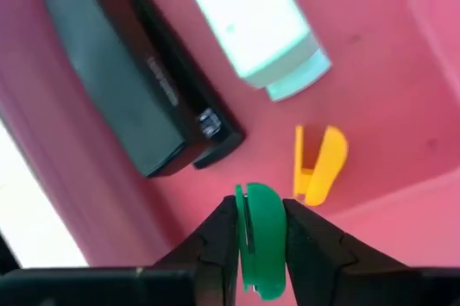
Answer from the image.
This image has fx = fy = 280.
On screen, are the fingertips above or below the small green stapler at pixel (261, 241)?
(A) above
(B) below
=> A
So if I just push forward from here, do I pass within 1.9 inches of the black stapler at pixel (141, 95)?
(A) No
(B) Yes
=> A
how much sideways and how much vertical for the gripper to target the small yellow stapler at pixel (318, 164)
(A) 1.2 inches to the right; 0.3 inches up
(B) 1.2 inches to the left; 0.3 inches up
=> A
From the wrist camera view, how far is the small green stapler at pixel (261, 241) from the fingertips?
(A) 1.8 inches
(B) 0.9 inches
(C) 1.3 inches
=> B
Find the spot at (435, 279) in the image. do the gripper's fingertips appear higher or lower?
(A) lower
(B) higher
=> B
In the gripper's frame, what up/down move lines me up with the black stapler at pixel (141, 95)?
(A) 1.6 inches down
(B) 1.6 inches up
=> B
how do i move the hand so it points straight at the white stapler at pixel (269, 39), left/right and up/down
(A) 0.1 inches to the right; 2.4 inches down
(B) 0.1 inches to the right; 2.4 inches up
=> B
